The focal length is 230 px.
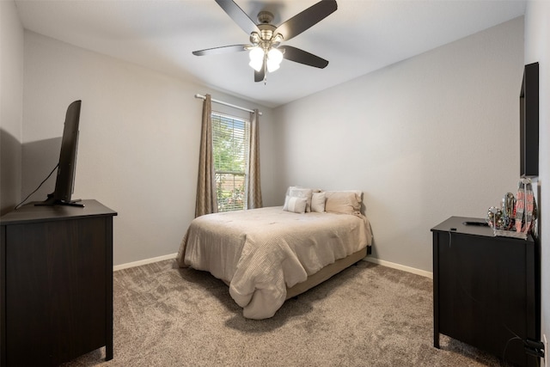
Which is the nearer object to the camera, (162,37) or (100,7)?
(100,7)

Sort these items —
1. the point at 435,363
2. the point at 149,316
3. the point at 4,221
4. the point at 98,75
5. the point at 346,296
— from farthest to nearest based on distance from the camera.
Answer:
the point at 98,75
the point at 346,296
the point at 149,316
the point at 435,363
the point at 4,221

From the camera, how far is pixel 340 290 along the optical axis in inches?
90.3

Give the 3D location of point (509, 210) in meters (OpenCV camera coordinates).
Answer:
(1.37, 0.16, 1.37)

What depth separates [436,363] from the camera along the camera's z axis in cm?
136

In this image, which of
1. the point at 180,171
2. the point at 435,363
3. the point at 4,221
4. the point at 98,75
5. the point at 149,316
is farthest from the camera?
the point at 180,171

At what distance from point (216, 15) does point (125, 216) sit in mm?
2450

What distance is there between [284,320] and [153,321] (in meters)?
0.99

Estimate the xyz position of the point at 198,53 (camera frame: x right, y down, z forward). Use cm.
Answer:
(-69, -118, 211)

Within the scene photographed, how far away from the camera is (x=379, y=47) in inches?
100.0

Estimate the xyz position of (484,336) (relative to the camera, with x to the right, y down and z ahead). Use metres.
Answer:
(1.20, 0.88, 1.34)

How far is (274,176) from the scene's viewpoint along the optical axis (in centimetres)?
458

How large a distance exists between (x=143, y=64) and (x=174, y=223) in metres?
2.13

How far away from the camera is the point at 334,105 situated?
139 inches

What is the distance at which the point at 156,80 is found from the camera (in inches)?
123

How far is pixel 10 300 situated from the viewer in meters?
1.09

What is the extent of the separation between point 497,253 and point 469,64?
201 cm

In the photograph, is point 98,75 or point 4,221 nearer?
point 4,221

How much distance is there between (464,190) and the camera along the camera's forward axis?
2.35 meters

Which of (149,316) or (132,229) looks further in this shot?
(132,229)

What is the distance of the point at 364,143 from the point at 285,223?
1.72 metres

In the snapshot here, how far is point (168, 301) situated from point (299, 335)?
1198 mm

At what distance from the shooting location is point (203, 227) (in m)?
2.47
